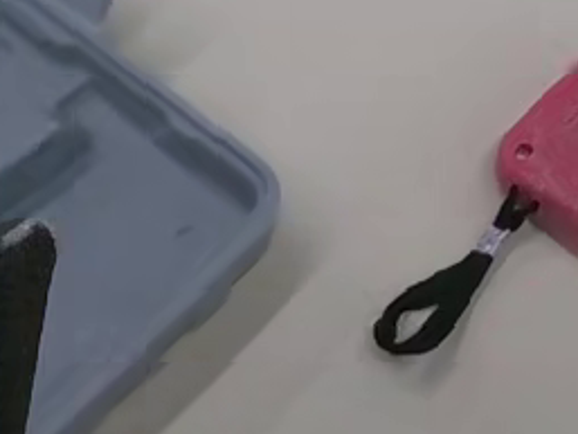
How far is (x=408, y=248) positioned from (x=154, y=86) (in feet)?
0.268

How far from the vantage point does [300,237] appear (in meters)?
0.229

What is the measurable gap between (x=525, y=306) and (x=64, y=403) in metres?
0.113

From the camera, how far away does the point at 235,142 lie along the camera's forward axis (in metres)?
0.229

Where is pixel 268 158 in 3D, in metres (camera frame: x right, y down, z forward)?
(-0.006, -0.016, 0.241)

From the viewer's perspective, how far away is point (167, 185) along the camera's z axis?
0.769 ft

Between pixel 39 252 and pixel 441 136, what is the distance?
166 mm

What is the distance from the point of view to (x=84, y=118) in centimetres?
24.5

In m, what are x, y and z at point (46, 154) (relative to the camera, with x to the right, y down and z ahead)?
(-0.065, -0.017, 0.236)

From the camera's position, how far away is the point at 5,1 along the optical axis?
263mm

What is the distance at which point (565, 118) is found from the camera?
0.236 metres

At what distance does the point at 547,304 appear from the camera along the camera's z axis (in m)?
0.219

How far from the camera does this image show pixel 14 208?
0.233m

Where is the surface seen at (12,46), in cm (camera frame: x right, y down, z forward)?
(-8.2, -5.1, 25.8)

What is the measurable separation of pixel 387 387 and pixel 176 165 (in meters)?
0.081

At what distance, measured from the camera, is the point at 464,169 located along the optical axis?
0.239 meters
